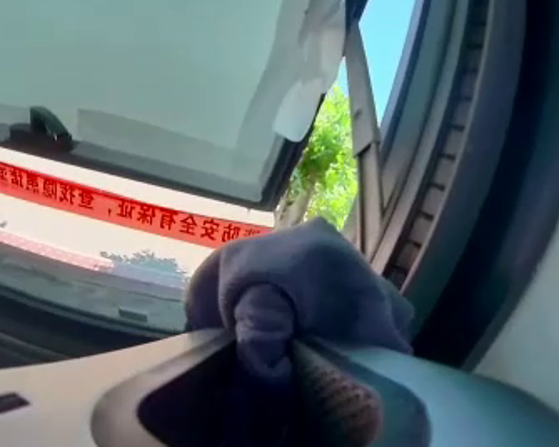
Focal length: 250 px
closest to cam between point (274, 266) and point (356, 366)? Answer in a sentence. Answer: From the camera's viewpoint, the closer of point (274, 266) and point (356, 366) is point (356, 366).
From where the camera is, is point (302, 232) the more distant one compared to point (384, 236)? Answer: No.
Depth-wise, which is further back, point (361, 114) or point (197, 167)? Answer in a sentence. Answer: For point (361, 114) versus point (197, 167), the deeper object is point (197, 167).
